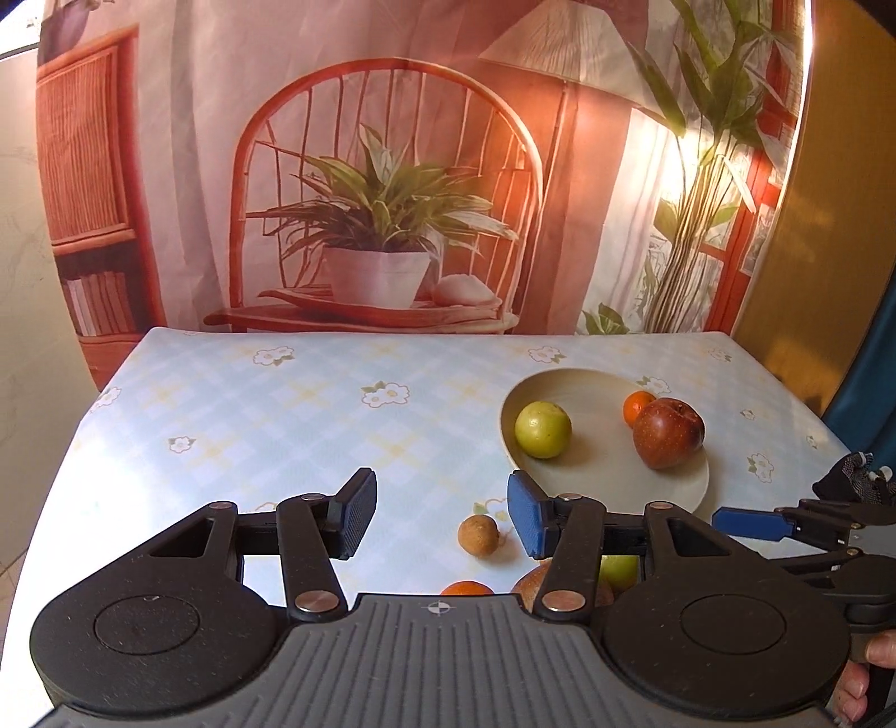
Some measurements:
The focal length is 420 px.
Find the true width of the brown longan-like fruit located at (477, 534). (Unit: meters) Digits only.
0.026
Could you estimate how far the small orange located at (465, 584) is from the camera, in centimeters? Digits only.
22.1
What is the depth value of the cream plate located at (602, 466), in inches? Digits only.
13.1
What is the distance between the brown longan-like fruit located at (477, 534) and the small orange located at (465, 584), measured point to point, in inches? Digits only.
1.5
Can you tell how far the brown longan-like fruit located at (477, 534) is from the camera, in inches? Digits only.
9.9
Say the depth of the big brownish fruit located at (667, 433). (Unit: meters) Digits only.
0.300
